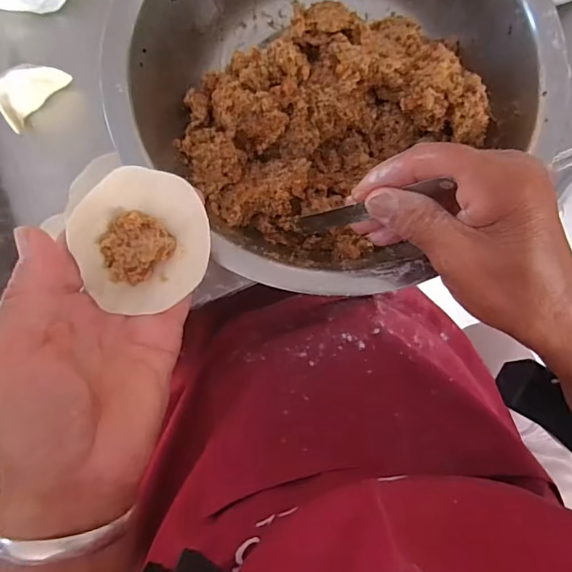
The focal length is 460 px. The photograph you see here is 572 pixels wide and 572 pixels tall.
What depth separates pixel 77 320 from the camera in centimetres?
23.9

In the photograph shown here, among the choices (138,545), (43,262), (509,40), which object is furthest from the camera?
(138,545)

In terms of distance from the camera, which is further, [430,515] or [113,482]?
[113,482]

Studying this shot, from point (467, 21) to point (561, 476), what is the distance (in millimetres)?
414

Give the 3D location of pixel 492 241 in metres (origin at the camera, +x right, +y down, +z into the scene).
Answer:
(0.090, -0.020, 0.192)

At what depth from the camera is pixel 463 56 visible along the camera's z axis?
33.6cm

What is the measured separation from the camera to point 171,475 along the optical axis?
37.4cm

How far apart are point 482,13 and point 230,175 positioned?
0.216 m

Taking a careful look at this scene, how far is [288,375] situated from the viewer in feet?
1.201

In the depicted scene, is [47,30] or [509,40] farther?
[47,30]

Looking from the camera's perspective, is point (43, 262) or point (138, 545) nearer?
point (43, 262)

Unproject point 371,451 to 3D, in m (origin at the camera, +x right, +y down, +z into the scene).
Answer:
(0.062, 0.117, 0.331)

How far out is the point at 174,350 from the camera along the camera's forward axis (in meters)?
0.251

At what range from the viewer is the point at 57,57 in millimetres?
384

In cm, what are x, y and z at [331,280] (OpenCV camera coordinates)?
(2.8, -0.4, 26.8)

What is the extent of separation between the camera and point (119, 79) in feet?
0.930

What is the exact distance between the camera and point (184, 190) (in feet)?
0.824

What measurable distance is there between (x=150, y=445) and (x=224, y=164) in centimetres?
18.0

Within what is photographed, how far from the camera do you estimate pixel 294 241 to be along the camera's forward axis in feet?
1.080

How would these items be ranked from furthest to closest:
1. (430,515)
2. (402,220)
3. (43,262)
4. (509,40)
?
1. (509,40)
2. (402,220)
3. (43,262)
4. (430,515)

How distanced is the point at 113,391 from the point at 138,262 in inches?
2.58

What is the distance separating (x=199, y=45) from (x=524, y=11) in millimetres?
230

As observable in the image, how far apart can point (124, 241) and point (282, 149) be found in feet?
0.471
